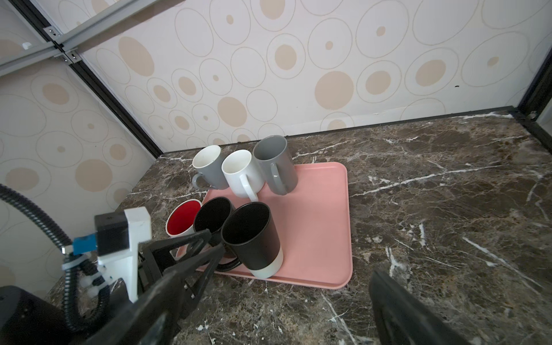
Sorting the tall grey ceramic mug @ x=267, y=150 and the black mug @ x=238, y=231 by pixel row counted from the top, largest first, which ends up first in the list: the tall grey ceramic mug @ x=267, y=150 or the black mug @ x=238, y=231?
Answer: the black mug
Scanning the photo from top to bottom, which of the black mug @ x=238, y=231 or the tall grey ceramic mug @ x=267, y=150 would you reach last?
Answer: the black mug
Suppose the black mug @ x=238, y=231 were carried across to the other side of the gripper. Would the gripper then be to the left of it, as the camera sees it?
Answer: yes
